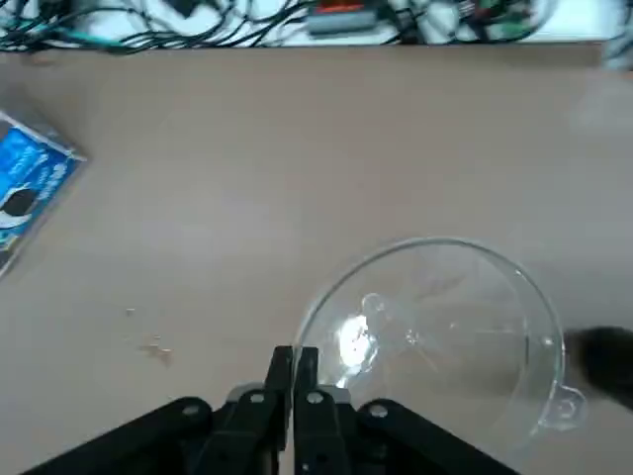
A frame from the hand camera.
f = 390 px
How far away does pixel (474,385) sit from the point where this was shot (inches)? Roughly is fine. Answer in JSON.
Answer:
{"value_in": 7}
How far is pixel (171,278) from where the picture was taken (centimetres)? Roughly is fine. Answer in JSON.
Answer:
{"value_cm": 55}
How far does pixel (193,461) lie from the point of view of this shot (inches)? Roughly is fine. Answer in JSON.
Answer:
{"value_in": 3}
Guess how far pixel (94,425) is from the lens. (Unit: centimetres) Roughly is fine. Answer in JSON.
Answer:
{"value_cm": 56}
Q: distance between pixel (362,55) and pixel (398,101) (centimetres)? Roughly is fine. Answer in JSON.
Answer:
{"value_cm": 8}
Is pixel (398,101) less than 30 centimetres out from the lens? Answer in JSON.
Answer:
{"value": false}
